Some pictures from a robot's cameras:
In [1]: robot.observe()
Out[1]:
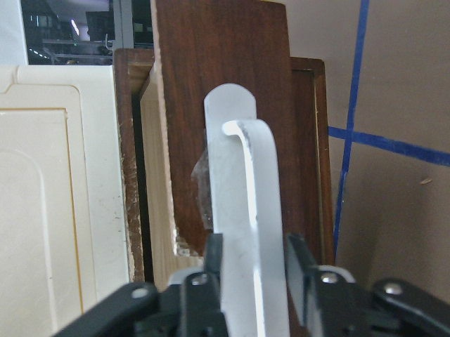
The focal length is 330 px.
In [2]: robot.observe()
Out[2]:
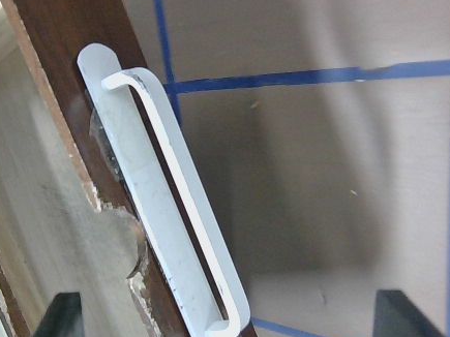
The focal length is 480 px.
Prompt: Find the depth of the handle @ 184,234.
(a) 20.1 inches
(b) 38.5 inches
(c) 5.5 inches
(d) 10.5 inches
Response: (d) 10.5 inches

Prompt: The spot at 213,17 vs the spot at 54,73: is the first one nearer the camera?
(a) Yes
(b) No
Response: (b) No

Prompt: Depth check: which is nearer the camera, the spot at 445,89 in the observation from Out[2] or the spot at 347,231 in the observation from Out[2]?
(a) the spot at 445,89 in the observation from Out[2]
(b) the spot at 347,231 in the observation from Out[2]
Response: (a) the spot at 445,89 in the observation from Out[2]

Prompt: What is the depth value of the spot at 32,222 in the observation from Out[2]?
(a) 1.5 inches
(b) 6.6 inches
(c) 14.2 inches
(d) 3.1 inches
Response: (c) 14.2 inches

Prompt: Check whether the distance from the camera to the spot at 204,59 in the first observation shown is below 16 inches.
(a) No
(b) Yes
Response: (b) Yes

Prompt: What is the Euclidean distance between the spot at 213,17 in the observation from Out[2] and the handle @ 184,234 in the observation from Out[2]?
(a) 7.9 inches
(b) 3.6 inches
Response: (a) 7.9 inches

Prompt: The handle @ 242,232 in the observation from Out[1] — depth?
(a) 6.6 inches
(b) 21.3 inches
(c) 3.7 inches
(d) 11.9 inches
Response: (a) 6.6 inches

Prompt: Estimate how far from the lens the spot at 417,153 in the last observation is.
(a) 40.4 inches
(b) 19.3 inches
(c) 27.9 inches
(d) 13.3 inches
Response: (d) 13.3 inches

